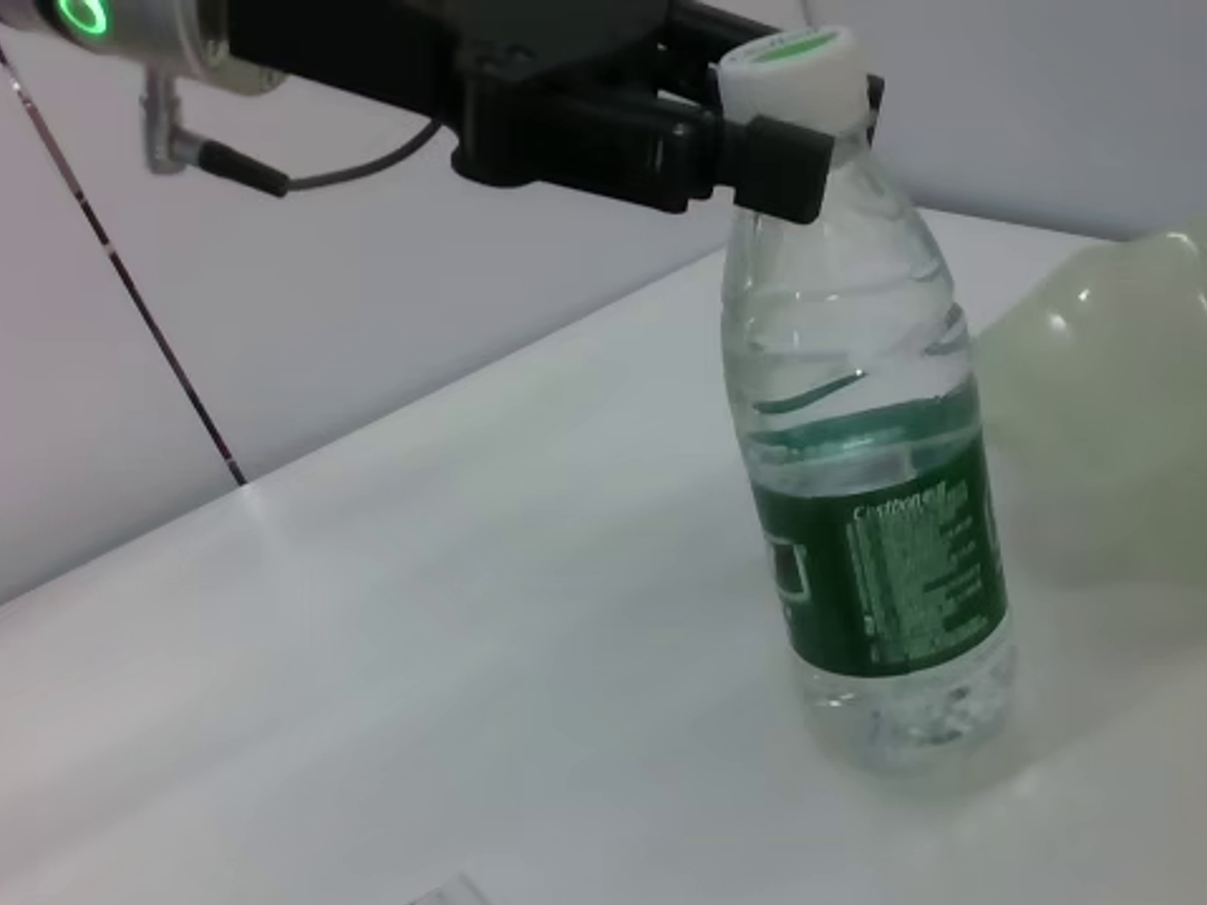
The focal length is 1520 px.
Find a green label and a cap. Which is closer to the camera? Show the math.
Green label: pixel (888, 578), depth ≈ 37.4 cm
Cap: pixel (802, 76), depth ≈ 32.3 cm
Depths: 32.3 < 37.4
Closer: cap
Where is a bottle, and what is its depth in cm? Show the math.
Position in the image: (847, 366)
Opposite edges: (733, 416), (973, 382)
Size in pixels = sqrt((973 - 733)^2 + (416 - 382)^2) = 242 px
Actual size ≈ 5.7 cm
Depth = focal length * actual size / size in pixels = 1520 * 5.7 / 242 = 35.8 cm
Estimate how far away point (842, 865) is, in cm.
40.2
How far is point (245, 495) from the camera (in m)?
0.813
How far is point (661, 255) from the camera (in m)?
0.893
